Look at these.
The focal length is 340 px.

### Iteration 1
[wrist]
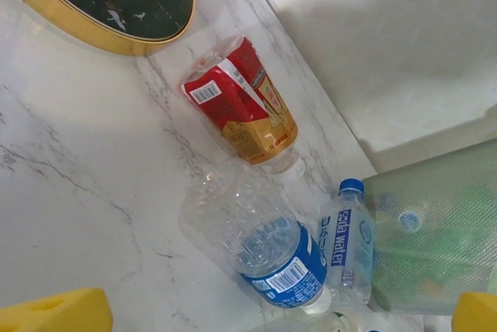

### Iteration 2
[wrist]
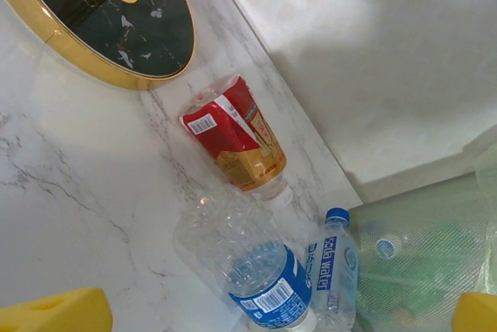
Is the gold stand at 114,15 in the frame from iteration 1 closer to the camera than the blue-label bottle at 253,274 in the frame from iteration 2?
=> Yep.
